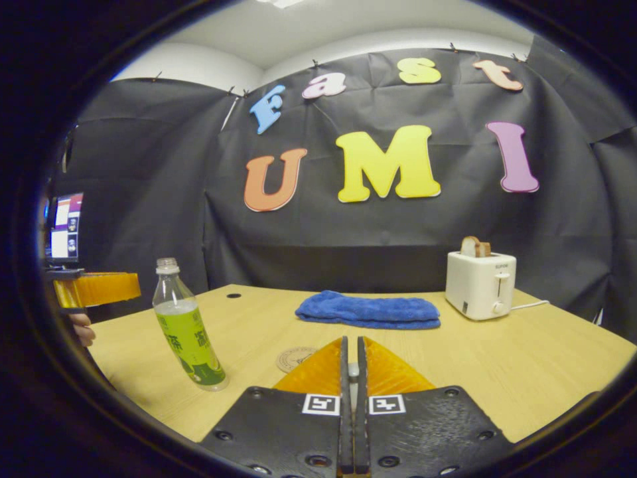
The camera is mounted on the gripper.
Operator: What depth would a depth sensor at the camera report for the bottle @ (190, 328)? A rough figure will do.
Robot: 20 cm
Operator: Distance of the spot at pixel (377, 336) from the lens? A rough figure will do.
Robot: 38 cm
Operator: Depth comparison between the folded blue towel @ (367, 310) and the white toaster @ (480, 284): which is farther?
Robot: The folded blue towel
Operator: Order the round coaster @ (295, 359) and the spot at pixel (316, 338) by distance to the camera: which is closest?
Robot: The round coaster @ (295, 359)
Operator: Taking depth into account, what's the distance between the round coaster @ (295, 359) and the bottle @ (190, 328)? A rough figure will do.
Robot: 20 cm
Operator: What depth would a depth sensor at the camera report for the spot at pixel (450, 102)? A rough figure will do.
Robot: 56 cm
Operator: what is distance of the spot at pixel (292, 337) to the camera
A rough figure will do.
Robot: 41 cm
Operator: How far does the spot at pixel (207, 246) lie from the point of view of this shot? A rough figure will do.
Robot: 102 cm
